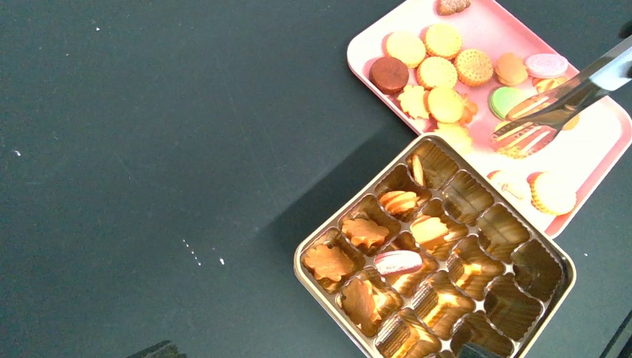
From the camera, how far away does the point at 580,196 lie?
0.35 m

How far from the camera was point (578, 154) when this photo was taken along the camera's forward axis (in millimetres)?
371

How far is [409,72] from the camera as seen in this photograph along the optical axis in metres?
0.38

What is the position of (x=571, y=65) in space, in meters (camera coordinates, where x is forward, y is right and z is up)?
(0.398, 0.313, 0.144)

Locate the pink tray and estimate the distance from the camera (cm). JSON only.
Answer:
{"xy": [589, 160], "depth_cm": 37.0}

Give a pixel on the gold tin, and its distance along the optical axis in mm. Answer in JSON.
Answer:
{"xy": [533, 268], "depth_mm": 298}

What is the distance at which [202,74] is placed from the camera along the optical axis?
35.7 cm

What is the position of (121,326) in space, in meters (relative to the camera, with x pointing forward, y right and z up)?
(0.279, -0.172, -0.126)

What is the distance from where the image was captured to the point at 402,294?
26.6 centimetres

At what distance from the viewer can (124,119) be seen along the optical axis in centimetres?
33.3

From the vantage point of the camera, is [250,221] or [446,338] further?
[250,221]

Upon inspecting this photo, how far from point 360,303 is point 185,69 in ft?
0.99

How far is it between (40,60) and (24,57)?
1.7 cm

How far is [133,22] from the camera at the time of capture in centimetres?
36.8

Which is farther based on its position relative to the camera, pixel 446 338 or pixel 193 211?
pixel 193 211

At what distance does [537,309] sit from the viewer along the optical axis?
0.871 ft

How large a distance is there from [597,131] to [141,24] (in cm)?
55.0

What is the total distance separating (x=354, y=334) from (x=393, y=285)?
0.06 m

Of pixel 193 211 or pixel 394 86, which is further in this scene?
pixel 394 86
